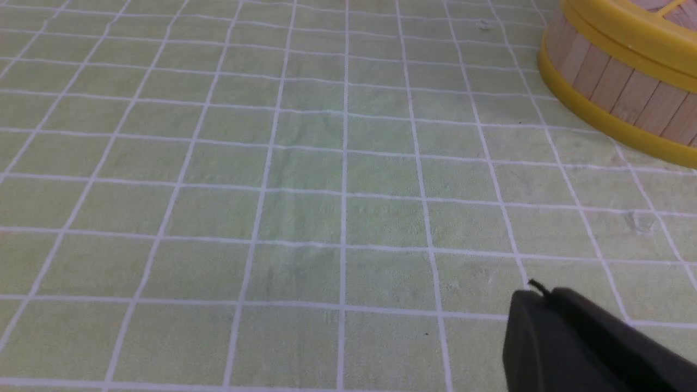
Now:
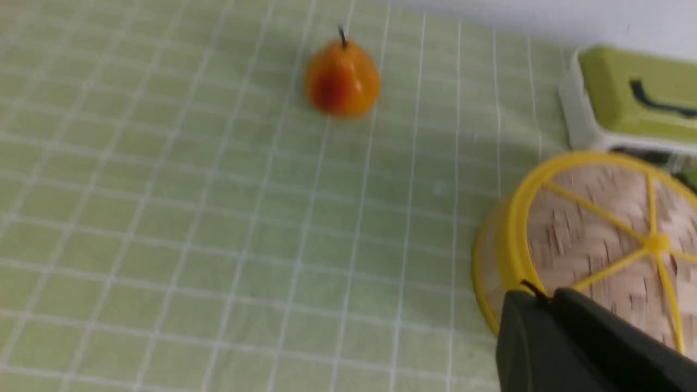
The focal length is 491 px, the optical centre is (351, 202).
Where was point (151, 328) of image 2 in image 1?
[196, 111]
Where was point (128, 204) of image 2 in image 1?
[156, 32]
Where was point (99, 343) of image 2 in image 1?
[134, 123]
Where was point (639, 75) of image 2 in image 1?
out of view
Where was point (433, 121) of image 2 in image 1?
out of view
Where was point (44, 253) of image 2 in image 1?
[64, 63]
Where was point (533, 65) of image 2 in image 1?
out of view
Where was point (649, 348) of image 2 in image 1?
on the gripper
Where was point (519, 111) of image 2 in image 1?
out of view
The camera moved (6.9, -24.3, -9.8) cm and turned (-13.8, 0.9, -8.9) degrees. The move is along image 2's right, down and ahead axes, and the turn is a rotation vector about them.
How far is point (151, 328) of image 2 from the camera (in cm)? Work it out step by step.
Match in image 1: (196, 111)
Lens distortion: small
Corrected for the turn = (196, 111) rotated by (13.8, -0.9, 8.9) degrees = (201, -47)
Disparity in y = -47 − 328 = -375 px
Pixels from centre = -47 − 202 = -249 px
Depth = (focal length × move down − pixels from centre × move ahead) / disparity = (491 × (-24.3) − (-249) × (-9.8)) / (-375) = (-11931.3 − 2440.2) / (-375) = -14371.5 / (-375) = 38.3 cm
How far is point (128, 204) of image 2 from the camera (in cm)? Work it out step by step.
Match in image 1: (156, 32)
Lens distortion: small
Corrected for the turn = (156, 32) rotated by (13.8, -0.9, 8.9) degrees = (163, -152)
Disparity in y = -152 − 204 = -356 px
Pixels from centre = -152 − 202 = -354 px
Depth = (focal length × move down − pixels from centre × move ahead) / disparity = (491 × (-24.3) − (-354) × (-9.8)) / (-356) = (-11931.3 − 3469.2) / (-356) = -15400.5 / (-356) = 43.3 cm
